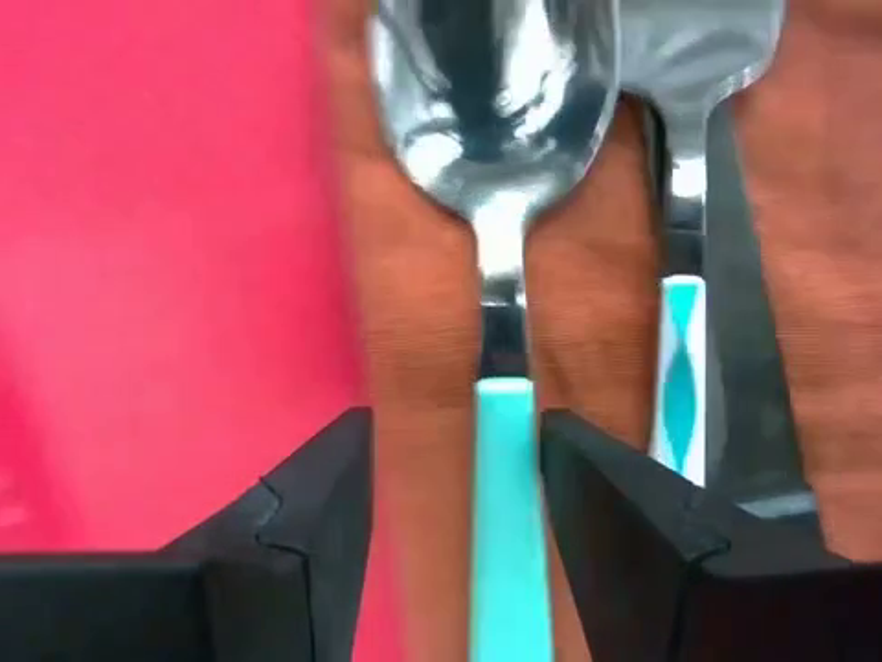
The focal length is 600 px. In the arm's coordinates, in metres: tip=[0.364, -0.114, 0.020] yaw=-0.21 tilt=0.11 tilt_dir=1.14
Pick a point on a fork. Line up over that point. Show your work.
Fork: pixel (708, 45)
Going straight down, the gripper lands at: (465, 435)
Offset right in the picture ~ 0.040 m
Offset up in the picture ~ 0.069 m
Picture right, in the arm's axes = (cos(yaw), sin(yaw)) = (cos(-0.21), sin(-0.21)) = (0.978, -0.208)
Picture up, in the arm's axes = (-sin(yaw), cos(yaw)) = (0.208, 0.978)
Move = offset right * picture right + offset up * picture up = 0.040 * (0.978, -0.208) + 0.069 * (0.208, 0.978) = (0.053, 0.059) m
Target = tip + move = (0.364, -0.114) + (0.053, 0.059) = (0.417, -0.055) m
Length of the move = sqrt(0.053**2 + 0.059**2) = 0.079 m
Lined up before moving (within 0.02 m)? 0.079 >= 0.02, so no
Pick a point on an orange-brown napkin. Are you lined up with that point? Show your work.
Orange-brown napkin: pixel (418, 315)
Going straight down, the gripper lands at: (465, 435)
Offset right in the picture ~ -0.009 m
Offset up in the picture ~ 0.022 m
Picture right, in the arm's axes = (cos(yaw), sin(yaw)) = (cos(-0.21), sin(-0.21)) = (0.978, -0.208)
Picture up, in the arm's axes = (-sin(yaw), cos(yaw)) = (0.208, 0.978)
Move = offset right * picture right + offset up * picture up = -0.009 * (0.978, -0.208) + 0.022 * (0.208, 0.978) = (-0.004, 0.023) m
Target = tip + move = (0.364, -0.114) + (-0.004, 0.023) = (0.360, -0.091) m
Length of the move = sqrt((-0.004)**2 + 0.023**2) = 0.023 m
Lined up (within 0.02 m)? 0.023 >= 0.02, so no
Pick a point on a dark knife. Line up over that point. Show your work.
Dark knife: pixel (746, 368)
Going straight down, the gripper lands at: (465, 435)
Offset right in the picture ~ 0.051 m
Offset up in the picture ~ 0.013 m
Picture right, in the arm's axes = (cos(yaw), sin(yaw)) = (cos(-0.21), sin(-0.21)) = (0.978, -0.208)
Picture up, in the arm's axes = (-sin(yaw), cos(yaw)) = (0.208, 0.978)
Move = offset right * picture right + offset up * picture up = 0.051 * (0.978, -0.208) + 0.013 * (0.208, 0.978) = (0.053, 0.002) m
Target = tip + move = (0.364, -0.114) + (0.053, 0.002) = (0.417, -0.112) m
Length of the move = sqrt(0.053**2 + 0.002**2) = 0.053 m
Lined up before moving (within 0.02 m)? 0.053 >= 0.02, so no
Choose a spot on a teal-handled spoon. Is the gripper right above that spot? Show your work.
Teal-handled spoon: pixel (498, 111)
Going straight down, the gripper lands at: (465, 435)
Offset right in the picture ~ 0.005 m
Offset up in the picture ~ 0.058 m
Picture right, in the arm's axes = (cos(yaw), sin(yaw)) = (cos(-0.21), sin(-0.21)) = (0.978, -0.208)
Picture up, in the arm's axes = (-sin(yaw), cos(yaw)) = (0.208, 0.978)
Move = offset right * picture right + offset up * picture up = 0.005 * (0.978, -0.208) + 0.058 * (0.208, 0.978) = (0.017, 0.056) m
Target = tip + move = (0.364, -0.114) + (0.017, 0.056) = (0.381, -0.058) m
Length of the move = sqrt(0.017**2 + 0.056**2) = 0.059 m
Lined up (within 0.02 m)? 0.059 >= 0.02, so no
